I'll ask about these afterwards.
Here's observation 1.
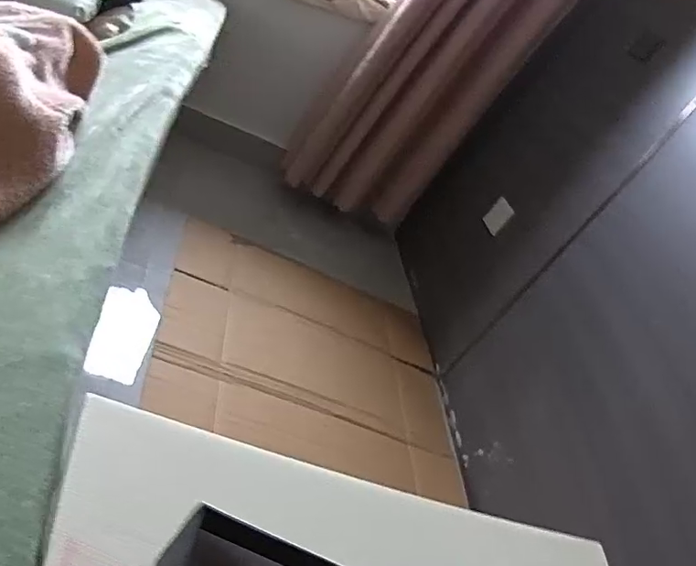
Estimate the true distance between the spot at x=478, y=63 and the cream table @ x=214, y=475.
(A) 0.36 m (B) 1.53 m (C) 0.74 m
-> B
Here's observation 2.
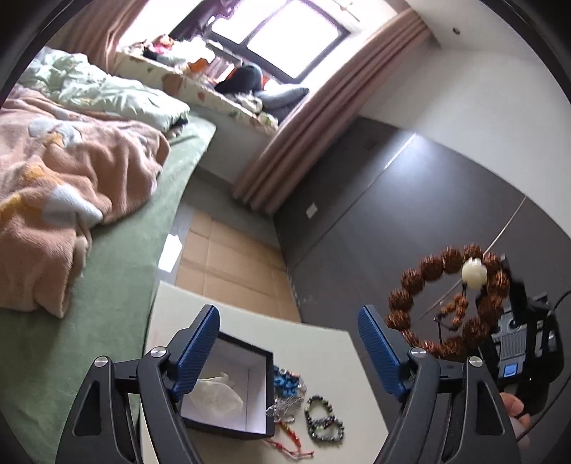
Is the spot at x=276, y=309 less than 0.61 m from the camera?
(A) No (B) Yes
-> A
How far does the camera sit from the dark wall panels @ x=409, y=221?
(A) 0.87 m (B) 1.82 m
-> A
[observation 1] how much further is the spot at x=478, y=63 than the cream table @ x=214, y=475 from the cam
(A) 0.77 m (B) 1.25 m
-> B
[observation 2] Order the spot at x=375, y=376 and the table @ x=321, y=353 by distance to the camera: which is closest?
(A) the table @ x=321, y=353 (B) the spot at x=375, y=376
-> A
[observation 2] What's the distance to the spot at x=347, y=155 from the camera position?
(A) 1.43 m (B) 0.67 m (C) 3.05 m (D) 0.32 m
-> A
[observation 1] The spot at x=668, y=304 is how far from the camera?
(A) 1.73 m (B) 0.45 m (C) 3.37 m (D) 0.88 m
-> D
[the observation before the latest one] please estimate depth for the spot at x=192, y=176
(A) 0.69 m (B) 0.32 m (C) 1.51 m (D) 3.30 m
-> C
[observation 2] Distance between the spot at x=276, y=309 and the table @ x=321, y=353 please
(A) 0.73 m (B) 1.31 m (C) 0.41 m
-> A
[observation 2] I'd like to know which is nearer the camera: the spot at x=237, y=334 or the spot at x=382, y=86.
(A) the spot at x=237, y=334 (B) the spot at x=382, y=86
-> A
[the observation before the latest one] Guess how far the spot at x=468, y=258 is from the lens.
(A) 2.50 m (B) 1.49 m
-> B
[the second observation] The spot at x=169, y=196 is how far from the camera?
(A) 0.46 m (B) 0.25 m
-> A
